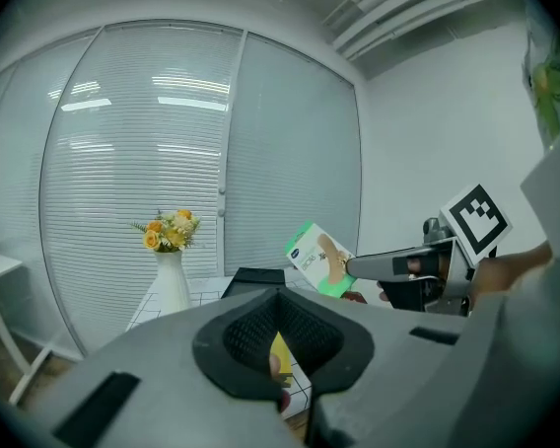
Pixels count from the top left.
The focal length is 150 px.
Q: How far does the surface at (383, 311) lie from the point of view of this shot?
A: 2.4 inches.
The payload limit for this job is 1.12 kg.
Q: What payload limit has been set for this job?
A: 1.12 kg
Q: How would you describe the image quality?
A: Slightly hazy, with fisheye distortion
Q: the depth at the surface at (281, 229)?
A: 33.7 inches.
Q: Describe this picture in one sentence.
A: A wide-angle view past a gripper shows a second hand-held gripper with a black-and-white square marker near a green and white box, with a white vase of orange and yellow flowers in front of glass panels with blinds.
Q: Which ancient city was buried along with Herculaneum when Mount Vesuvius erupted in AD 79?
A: Pompeii
Q: From this vantage point, how far off is the surface at (210, 299)?
A: 20.0 inches.
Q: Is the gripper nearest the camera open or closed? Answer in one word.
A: Open
Q: What's the distance from my viewpoint to the bandage box located at (319, 258)?
A: 8.3 inches.
